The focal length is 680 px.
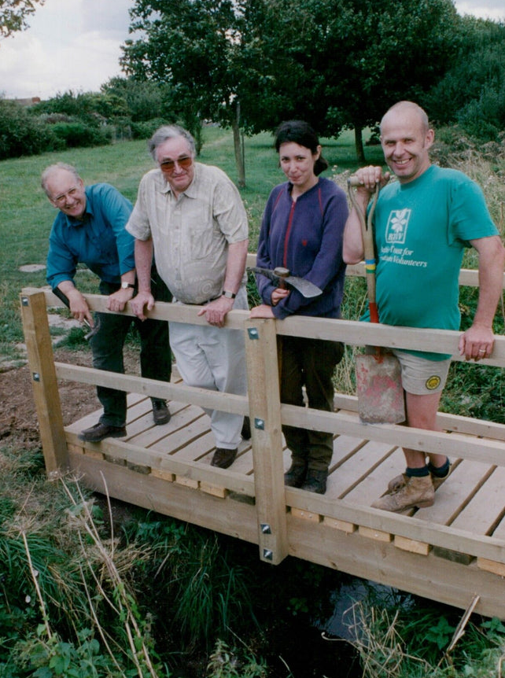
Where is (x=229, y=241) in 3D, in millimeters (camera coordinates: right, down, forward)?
(-120, -505, 3525)

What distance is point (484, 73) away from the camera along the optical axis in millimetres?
19356

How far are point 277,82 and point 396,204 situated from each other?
701 inches

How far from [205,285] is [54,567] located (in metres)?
1.74

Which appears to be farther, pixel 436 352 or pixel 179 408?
pixel 179 408

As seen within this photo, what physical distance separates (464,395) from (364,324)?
2641 millimetres

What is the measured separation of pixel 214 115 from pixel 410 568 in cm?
1785

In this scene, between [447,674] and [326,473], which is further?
[326,473]

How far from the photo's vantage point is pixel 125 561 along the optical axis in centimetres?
384

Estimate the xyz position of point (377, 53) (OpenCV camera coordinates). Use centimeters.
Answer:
(384, -872, 2113)

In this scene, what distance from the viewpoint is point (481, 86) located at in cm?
1891

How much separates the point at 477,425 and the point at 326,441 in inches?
41.3

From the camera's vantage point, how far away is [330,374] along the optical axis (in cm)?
341

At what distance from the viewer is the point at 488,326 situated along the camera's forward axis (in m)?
2.51

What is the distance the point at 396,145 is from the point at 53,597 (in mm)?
2872

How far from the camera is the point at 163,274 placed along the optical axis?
3715mm

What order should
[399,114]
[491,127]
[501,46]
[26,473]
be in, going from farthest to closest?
[501,46] > [491,127] > [26,473] > [399,114]

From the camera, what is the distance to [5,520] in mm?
3828

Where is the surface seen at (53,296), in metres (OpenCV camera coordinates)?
(-1.20, -0.26, 4.10)

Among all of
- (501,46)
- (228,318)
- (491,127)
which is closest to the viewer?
(228,318)

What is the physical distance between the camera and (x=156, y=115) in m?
31.3

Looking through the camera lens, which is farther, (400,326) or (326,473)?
(326,473)

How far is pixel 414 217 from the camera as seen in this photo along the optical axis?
103 inches
